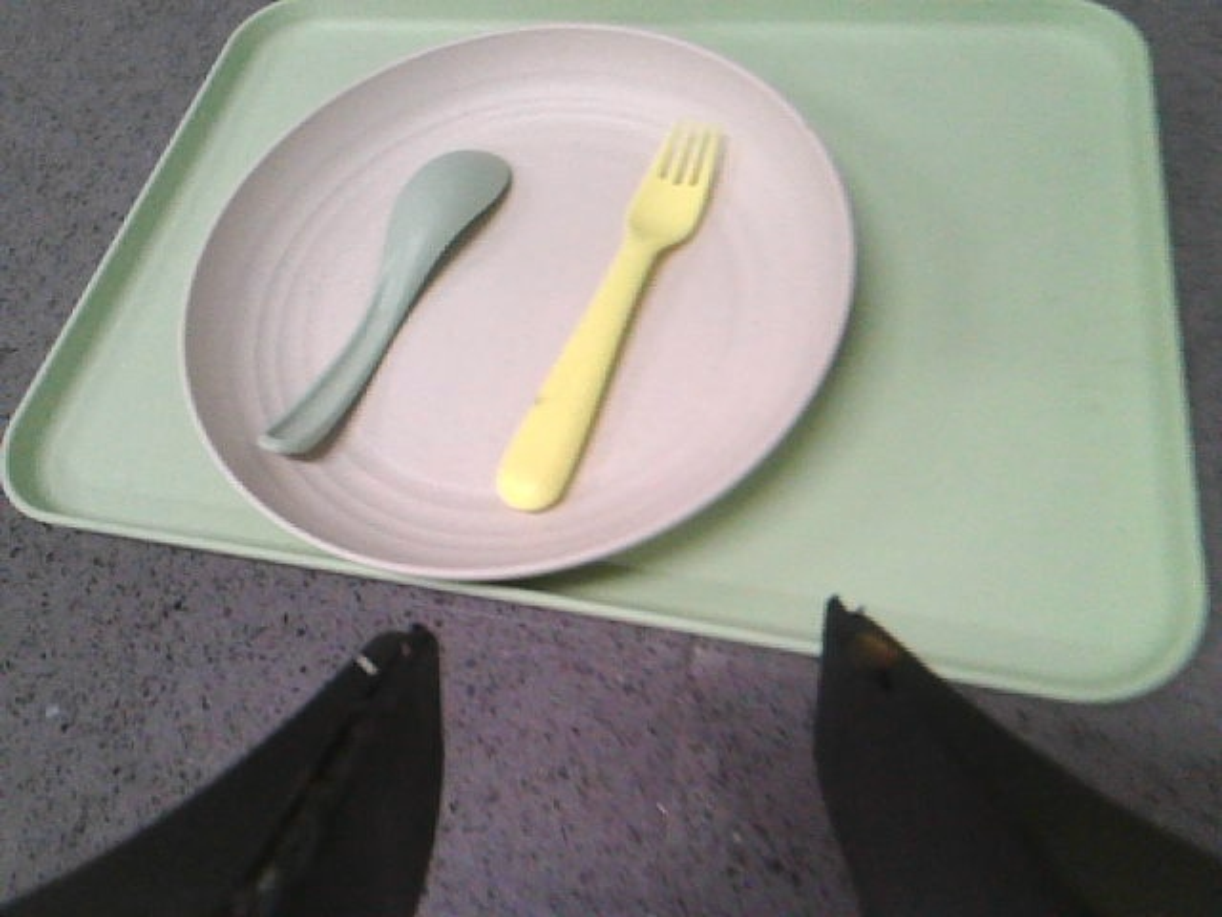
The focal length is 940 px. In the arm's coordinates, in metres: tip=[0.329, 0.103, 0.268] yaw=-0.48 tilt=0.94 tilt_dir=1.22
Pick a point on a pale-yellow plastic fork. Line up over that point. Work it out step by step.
Pale-yellow plastic fork: at (545, 449)
Spot straight below the gripper: (733, 873)
Gap right in the image ≈ -0.047 m
Gap up in the image ≈ 0.123 m
Image right, in the arm's axes = (cos(yaw), sin(yaw)) = (cos(-0.48), sin(-0.48)) = (0.887, -0.462)
Image up, in the arm's axes = (-sin(yaw), cos(yaw)) = (0.462, 0.887)
Move = gap right × image right + gap up × image up = -0.047 × (0.887, -0.462) + 0.123 × (0.462, 0.887) = (0.015, 0.131) m
New position = tip + move = (0.329, 0.103) + (0.015, 0.131) = (0.344, 0.234) m
Distance to move = √(0.015² + 0.131²) = 0.132 m
Lined up already (within 0.02 m)? 0.132 ≥ 0.02, so no
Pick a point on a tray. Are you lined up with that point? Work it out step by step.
Tray: at (982, 482)
Spot straight below the gripper: (733, 873)
Gap right in the image ≈ 0.082 m
Gap up in the image ≈ 0.102 m
Image right, in the arm's axes = (cos(yaw), sin(yaw)) = (cos(-0.48), sin(-0.48)) = (0.887, -0.462)
Image up, in the arm's axes = (-sin(yaw), cos(yaw)) = (0.462, 0.887)
Move = gap right × image right + gap up × image up = 0.082 × (0.887, -0.462) + 0.102 × (0.462, 0.887) = (0.120, 0.053) m
New position = tip + move = (0.329, 0.103) + (0.120, 0.053) = (0.449, 0.156) m
Distance to move = √(0.120² + 0.053²) = 0.131 m
Lined up (within 0.02 m)? 0.131 ≥ 0.02, so no
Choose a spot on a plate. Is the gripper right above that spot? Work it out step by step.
Plate: at (732, 344)
Spot straight below the gripper: (733, 873)
Gap right in the image ≈ 0.015 m
Gap up in the image ≈ 0.160 m
Image right, in the arm's axes = (cos(yaw), sin(yaw)) = (cos(-0.48), sin(-0.48)) = (0.887, -0.462)
Image up, in the arm's axes = (-sin(yaw), cos(yaw)) = (0.462, 0.887)
Move = gap right × image right + gap up × image up = 0.015 × (0.887, -0.462) + 0.160 × (0.462, 0.887) = (0.087, 0.135) m
New position = tip + move = (0.329, 0.103) + (0.087, 0.135) = (0.416, 0.238) m
Distance to move = √(0.087² + 0.135²) = 0.161 m
Lined up (within 0.02 m)? 0.161 ≥ 0.02, so no
